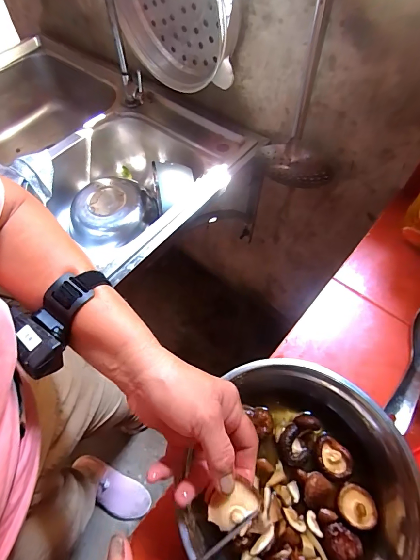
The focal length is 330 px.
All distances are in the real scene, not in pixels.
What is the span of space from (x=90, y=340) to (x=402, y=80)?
526 mm

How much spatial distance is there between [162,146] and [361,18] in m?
0.45

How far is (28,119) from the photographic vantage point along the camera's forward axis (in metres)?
0.94

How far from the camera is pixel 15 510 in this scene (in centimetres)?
28.9

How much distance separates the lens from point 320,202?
71.5cm

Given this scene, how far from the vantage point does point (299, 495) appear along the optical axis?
362 mm

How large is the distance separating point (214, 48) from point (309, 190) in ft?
1.09

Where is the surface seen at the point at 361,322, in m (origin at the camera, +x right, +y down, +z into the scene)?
(0.199, 0.054, 0.474)

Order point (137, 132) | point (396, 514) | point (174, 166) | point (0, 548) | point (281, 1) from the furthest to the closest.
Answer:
1. point (137, 132)
2. point (174, 166)
3. point (281, 1)
4. point (396, 514)
5. point (0, 548)

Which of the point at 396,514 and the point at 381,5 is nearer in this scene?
the point at 396,514

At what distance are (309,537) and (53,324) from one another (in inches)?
12.47

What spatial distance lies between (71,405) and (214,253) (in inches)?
31.96

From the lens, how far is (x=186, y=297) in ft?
4.71

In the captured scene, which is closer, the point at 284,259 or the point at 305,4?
the point at 305,4

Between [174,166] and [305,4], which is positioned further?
[174,166]

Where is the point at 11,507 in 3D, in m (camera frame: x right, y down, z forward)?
(-0.170, 0.192, 0.285)

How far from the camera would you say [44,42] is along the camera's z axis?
34.83 inches

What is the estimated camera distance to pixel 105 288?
32.0cm

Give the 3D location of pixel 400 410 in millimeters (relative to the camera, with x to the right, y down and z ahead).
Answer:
(203, 138, 391)

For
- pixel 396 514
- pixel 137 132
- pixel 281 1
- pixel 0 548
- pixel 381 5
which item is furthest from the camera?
pixel 137 132

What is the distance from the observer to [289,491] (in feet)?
1.19

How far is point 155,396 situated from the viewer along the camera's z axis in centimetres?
27.7

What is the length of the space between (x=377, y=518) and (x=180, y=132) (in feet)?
2.29
